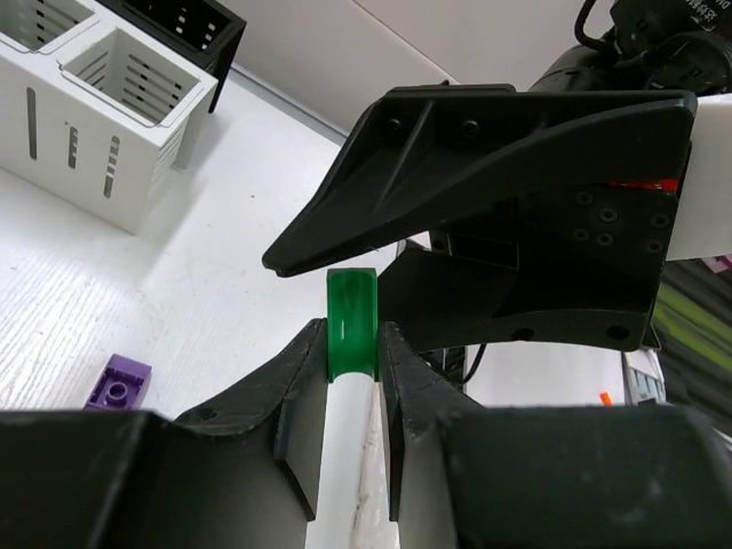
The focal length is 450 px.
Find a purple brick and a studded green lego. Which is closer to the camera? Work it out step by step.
Purple brick: pixel (120, 388), depth ≈ 34.5 cm
Studded green lego: pixel (351, 286), depth ≈ 14.2 cm
Comparison: 14.2 < 34.5
Answer: studded green lego
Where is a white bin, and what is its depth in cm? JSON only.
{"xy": [103, 108], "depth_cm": 32.6}
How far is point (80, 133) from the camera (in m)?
0.34
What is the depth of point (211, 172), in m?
0.51
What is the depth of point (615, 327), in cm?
16.9
